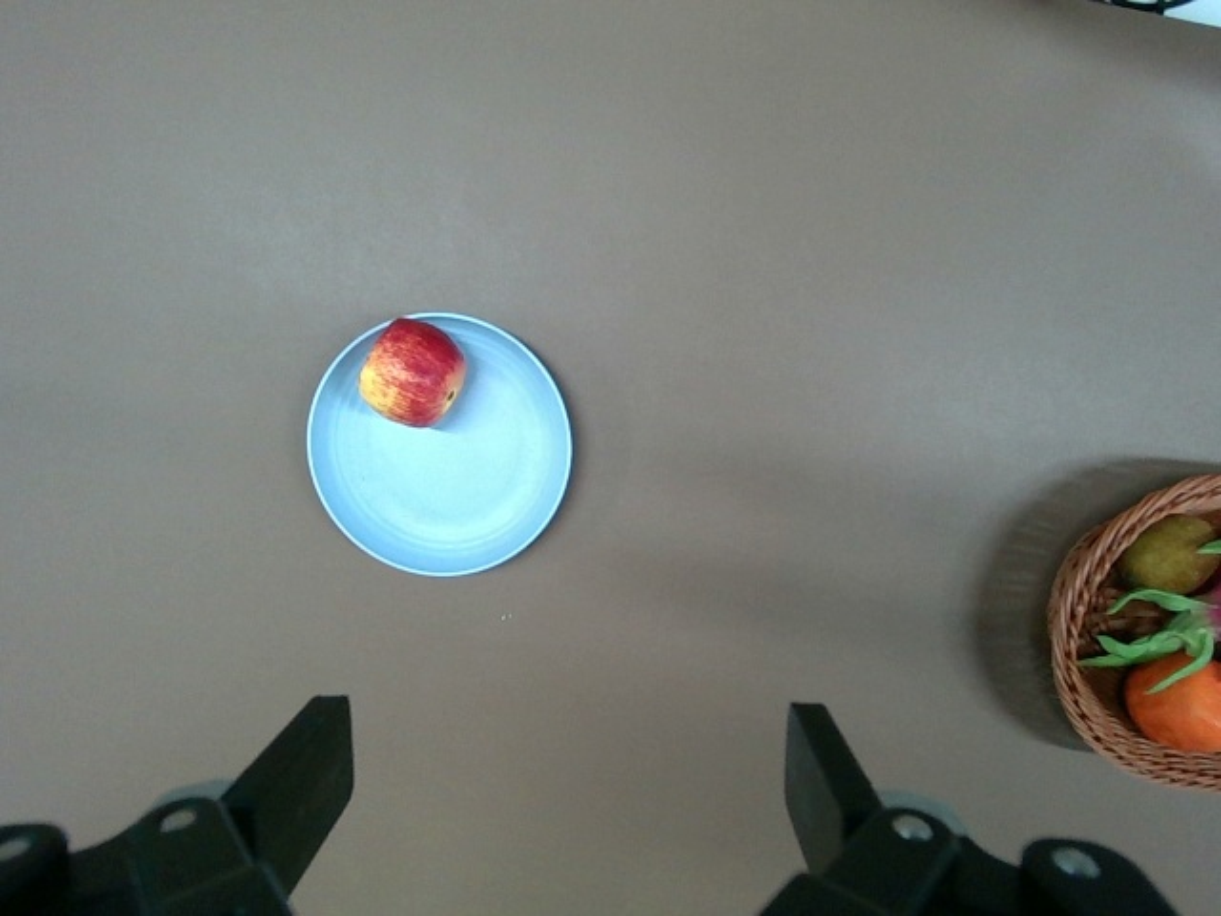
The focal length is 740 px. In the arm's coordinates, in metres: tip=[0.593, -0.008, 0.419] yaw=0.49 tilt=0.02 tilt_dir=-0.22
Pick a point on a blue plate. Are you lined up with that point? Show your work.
Blue plate: pixel (449, 487)
Spot straight below the gripper: (597, 491)
Offset right in the picture: about -0.116 m
Offset up in the picture: about 0.006 m
Picture right, in the arm's axes = (cos(yaw), sin(yaw)) = (cos(0.49), sin(0.49)) = (0.882, 0.471)
Picture up, in the arm's axes = (-sin(yaw), cos(yaw)) = (-0.471, 0.882)
Move = offset right * picture right + offset up * picture up = -0.116 * (0.882, 0.471) + 0.006 * (-0.471, 0.882) = (-0.105, -0.049) m
Goal = tip + move = (0.593, -0.008) + (-0.105, -0.049) = (0.488, -0.057) m
Distance to move = sqrt((-0.105)^2 + (-0.049)^2) = 0.116 m
Lined up (within 0.02 m)? 0.116 >= 0.02, so no
